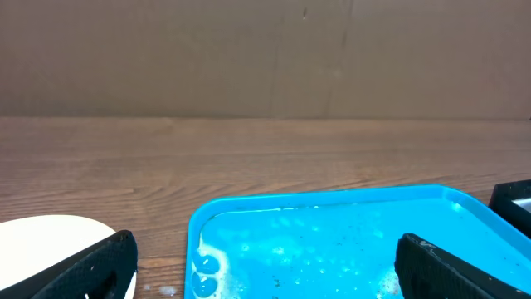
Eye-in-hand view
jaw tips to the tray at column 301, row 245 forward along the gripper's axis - 159 mm
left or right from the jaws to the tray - Right
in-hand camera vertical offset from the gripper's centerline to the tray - Down by 163 mm
